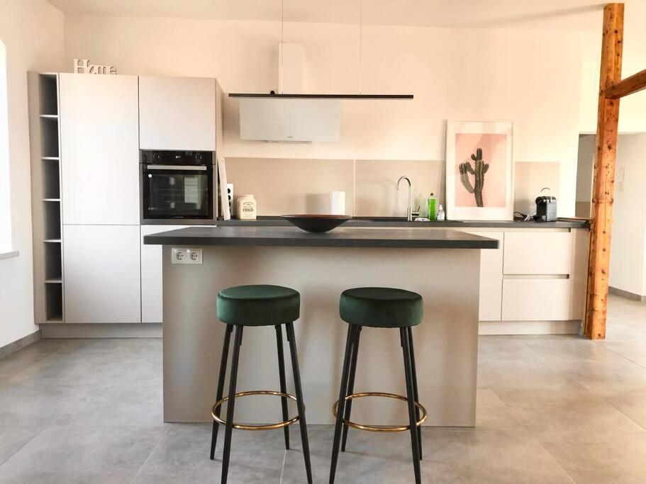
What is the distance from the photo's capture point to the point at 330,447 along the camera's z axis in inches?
95.1

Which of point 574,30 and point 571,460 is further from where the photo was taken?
point 574,30

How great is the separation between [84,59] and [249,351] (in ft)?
11.7

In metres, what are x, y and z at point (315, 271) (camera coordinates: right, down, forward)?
(-0.04, 0.16, 2.62)

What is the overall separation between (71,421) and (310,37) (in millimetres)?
3846

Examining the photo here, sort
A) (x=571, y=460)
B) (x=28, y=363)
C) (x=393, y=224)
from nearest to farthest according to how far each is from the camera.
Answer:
(x=571, y=460) < (x=28, y=363) < (x=393, y=224)

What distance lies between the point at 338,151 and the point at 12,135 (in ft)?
9.07

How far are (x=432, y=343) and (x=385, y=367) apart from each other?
0.28 metres

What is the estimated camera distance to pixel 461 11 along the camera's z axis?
14.5 feet

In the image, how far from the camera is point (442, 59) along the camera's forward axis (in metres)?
4.91

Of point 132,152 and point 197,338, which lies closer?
point 197,338

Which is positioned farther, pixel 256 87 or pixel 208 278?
pixel 256 87

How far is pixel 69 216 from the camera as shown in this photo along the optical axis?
4.18m

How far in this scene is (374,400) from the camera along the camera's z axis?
265 cm

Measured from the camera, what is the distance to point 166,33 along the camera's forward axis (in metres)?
4.75

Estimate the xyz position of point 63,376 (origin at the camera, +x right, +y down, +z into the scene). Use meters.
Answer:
(-1.73, 0.90, 3.34)

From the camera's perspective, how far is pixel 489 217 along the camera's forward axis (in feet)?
16.3

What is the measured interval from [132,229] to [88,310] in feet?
2.54

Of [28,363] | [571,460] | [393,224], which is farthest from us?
[393,224]

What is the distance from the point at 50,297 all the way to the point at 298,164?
8.35ft

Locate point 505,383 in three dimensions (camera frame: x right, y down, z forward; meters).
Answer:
(1.21, 0.94, 3.32)

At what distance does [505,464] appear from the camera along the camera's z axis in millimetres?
2281

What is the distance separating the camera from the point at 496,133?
4.93m
